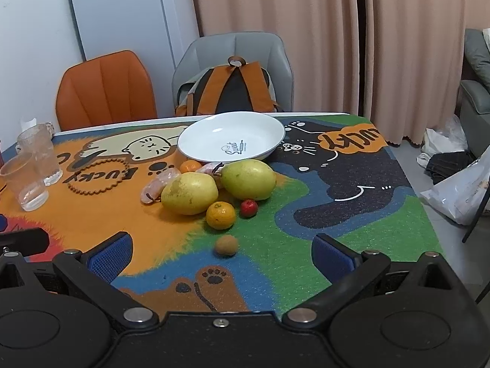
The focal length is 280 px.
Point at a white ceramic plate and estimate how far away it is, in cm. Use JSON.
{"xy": [232, 142], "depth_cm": 56.6}
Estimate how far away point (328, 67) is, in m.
1.561
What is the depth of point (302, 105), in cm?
169.5
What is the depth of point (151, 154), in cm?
58.7
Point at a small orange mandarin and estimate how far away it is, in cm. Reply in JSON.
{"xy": [220, 215], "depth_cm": 36.2}
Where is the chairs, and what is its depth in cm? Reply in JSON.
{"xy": [104, 93], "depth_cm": 121.4}
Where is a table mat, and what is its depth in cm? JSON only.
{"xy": [344, 231], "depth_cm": 33.8}
